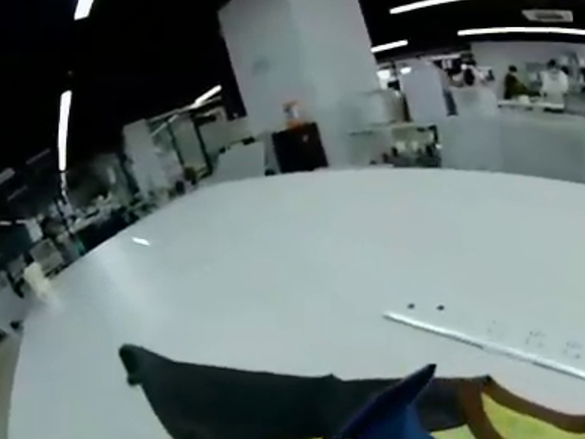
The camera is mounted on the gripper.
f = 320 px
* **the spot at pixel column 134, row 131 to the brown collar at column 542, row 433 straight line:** 6.0 m
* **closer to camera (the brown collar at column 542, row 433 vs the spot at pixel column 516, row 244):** The brown collar at column 542, row 433
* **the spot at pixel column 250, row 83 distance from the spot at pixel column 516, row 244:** 3.3 m
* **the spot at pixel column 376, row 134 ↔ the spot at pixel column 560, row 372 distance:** 3.0 m
